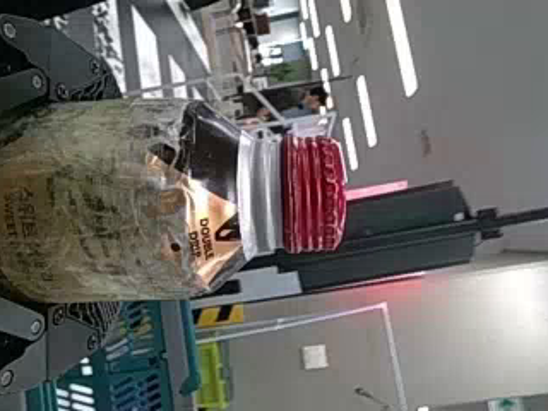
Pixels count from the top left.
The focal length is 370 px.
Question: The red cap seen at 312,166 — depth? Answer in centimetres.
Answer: ~12.2 centimetres

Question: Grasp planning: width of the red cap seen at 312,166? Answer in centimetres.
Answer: ~2.0 centimetres

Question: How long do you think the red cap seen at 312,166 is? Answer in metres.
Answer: ~0.038 metres

